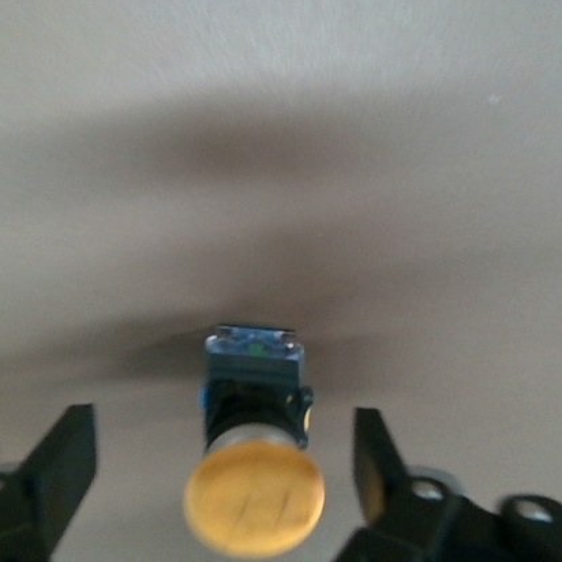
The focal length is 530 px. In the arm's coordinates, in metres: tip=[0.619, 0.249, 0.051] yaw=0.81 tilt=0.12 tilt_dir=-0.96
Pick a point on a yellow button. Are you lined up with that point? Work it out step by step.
Yellow button: pixel (254, 487)
Spot straight below the gripper: (229, 428)
Offset right in the picture ≈ 0.008 m
Offset up in the picture ≈ 0.000 m
Picture right, in the arm's axes = (cos(yaw), sin(yaw)) = (cos(0.81), sin(0.81)) = (0.689, 0.724)
Picture up, in the arm's axes = (-sin(yaw), cos(yaw)) = (-0.724, 0.689)
Move = offset right · picture right + offset up · picture up = 0.008 · (0.689, 0.724) + 0.000 · (-0.724, 0.689) = (0.006, 0.006) m
Goal = tip + move = (0.619, 0.249) + (0.006, 0.006) = (0.625, 0.255) m
Distance to move = √(0.006² + 0.006²) = 0.008 m
Lined up (within 0.02 m)? 0.008 < 0.02, so yes
